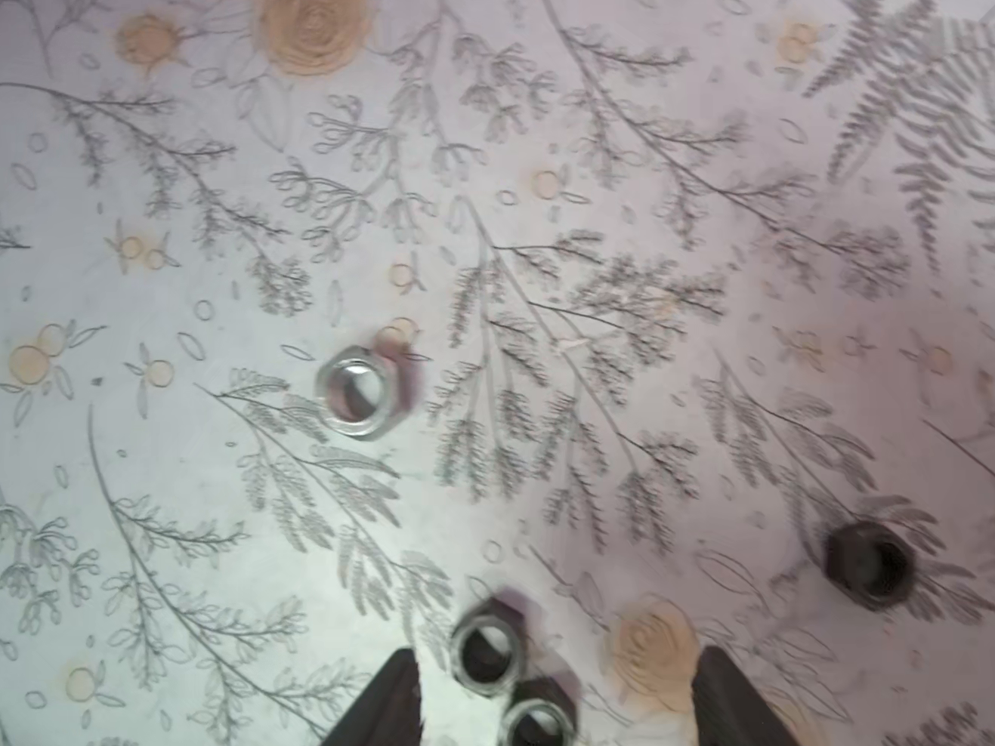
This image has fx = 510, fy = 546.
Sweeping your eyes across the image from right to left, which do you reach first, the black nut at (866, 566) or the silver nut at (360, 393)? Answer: the black nut
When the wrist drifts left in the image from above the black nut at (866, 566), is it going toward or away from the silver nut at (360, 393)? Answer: toward
